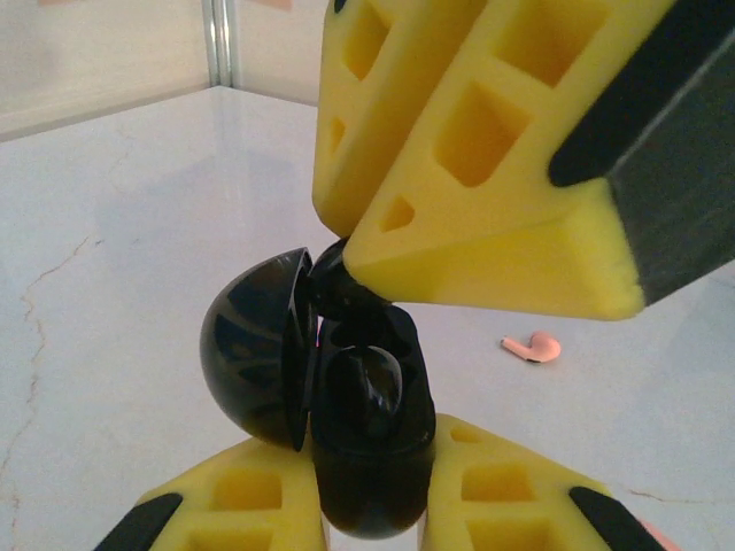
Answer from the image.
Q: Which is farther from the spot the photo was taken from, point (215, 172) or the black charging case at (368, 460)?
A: point (215, 172)
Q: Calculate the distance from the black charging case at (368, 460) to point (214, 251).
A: ~28.5 centimetres
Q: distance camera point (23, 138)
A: ~45.4 centimetres
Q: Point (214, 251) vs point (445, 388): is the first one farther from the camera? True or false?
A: true
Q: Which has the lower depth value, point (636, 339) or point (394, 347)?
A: point (394, 347)
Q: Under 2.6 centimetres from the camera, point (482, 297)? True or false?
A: false
